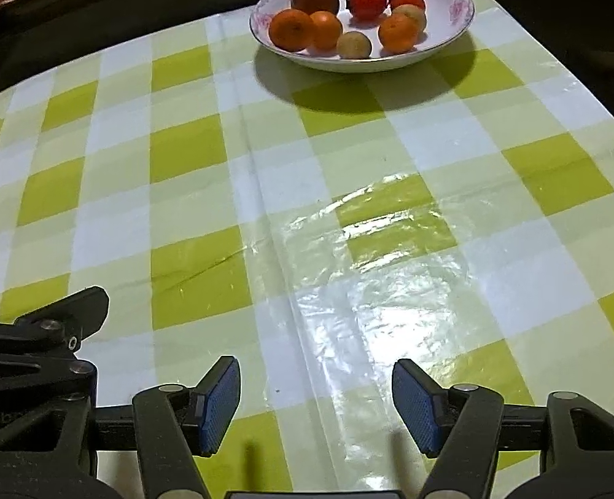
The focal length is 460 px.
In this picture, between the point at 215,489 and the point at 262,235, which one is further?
the point at 262,235

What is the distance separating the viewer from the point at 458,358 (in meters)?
0.19

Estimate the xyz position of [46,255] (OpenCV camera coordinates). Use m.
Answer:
(-0.170, 0.003, 0.262)

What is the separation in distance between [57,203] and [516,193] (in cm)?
30.1

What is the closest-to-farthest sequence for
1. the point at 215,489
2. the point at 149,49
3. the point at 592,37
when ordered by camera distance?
the point at 215,489 < the point at 149,49 < the point at 592,37

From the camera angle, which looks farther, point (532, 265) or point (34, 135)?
point (34, 135)

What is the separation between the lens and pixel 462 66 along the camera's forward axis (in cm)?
31.2

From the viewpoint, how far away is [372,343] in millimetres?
203

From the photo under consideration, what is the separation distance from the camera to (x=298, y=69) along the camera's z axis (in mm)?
339

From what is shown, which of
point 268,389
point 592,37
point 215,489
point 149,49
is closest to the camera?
point 215,489

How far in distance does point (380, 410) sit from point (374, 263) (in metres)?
0.07

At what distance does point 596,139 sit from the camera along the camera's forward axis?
249mm

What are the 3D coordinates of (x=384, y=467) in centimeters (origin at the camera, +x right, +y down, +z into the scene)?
(3.1, 8.9, 16.9)

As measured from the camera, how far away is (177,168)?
292mm

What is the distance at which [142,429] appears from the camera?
0.07 m

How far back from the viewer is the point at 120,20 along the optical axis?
40.5 cm

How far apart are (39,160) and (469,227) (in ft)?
1.06

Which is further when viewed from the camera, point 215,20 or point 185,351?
point 215,20

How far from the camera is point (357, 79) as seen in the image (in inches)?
12.59

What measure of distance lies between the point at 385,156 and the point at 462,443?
221mm

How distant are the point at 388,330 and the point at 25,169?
1.008ft

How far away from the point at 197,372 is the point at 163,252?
0.08m

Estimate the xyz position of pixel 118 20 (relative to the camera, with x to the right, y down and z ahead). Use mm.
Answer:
(-199, -240, 405)
